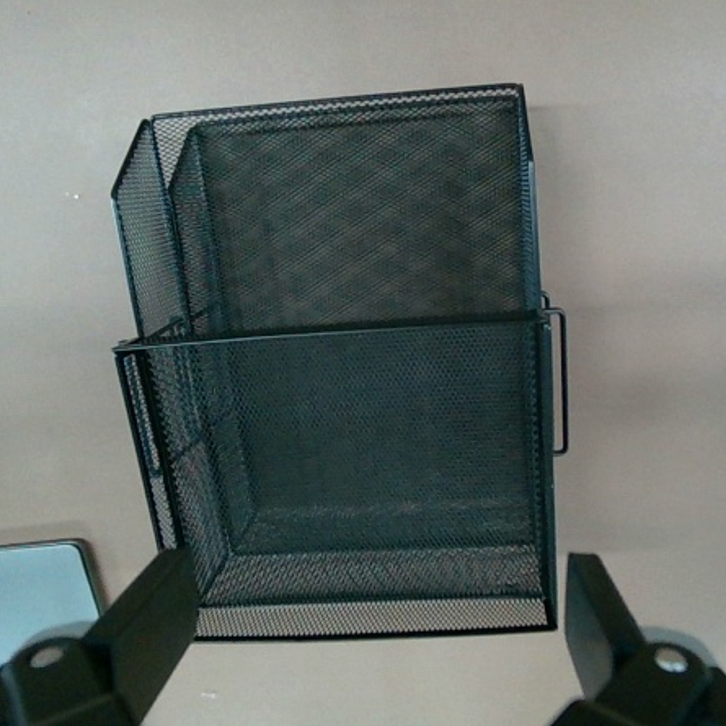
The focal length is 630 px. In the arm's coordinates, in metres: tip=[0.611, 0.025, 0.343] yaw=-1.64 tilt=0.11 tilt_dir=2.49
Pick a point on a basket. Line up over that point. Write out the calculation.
Basket: at (335, 369)
Spot straight below the gripper: (437, 322)
Gap right in the image ≈ -0.083 m
Gap up in the image ≈ -0.037 m
Image right, in the arm's axes = (cos(yaw), sin(yaw)) = (cos(-1.64), sin(-1.64)) = (-0.069, -0.998)
Image up, in the arm's axes = (-sin(yaw), cos(yaw)) = (0.998, -0.069)
Move = gap right * image right + gap up * image up = -0.083 * (-0.069, -0.998) + (-0.037) * (0.998, -0.069) = (-0.031, 0.085) m
Goal = tip + move = (0.611, 0.025) + (-0.031, 0.085) = (0.580, 0.110) m
Distance to move = sqrt((-0.031)^2 + 0.085^2) = 0.090 m
Lined up to begin with (within 0.02 m)? 0.090 >= 0.02, so no
